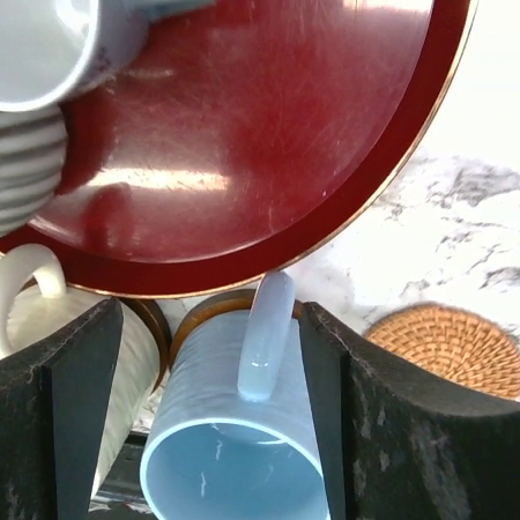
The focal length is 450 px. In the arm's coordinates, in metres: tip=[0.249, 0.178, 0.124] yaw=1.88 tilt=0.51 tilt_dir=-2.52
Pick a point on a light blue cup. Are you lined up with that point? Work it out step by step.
Light blue cup: pixel (231, 460)
Where the gripper would land: (249, 215)
Error right in the image ≈ -0.004 m
Error up in the image ≈ -0.135 m
Image right, in the arm's axes = (cos(yaw), sin(yaw)) = (cos(1.88), sin(1.88)) = (-0.304, 0.953)
Image up, in the arm's axes = (-sin(yaw), cos(yaw)) = (-0.953, -0.304)
Move = error right * image right + error up * image up = -0.004 * (-0.304, 0.953) + (-0.135) * (-0.953, -0.304) = (0.130, 0.037) m
Goal = tip + move = (0.249, 0.178) + (0.130, 0.037) = (0.379, 0.215) m
Distance to move = sqrt(0.130^2 + 0.037^2) = 0.135 m
Lined up (within 0.02 m)? 0.135 >= 0.02, so no
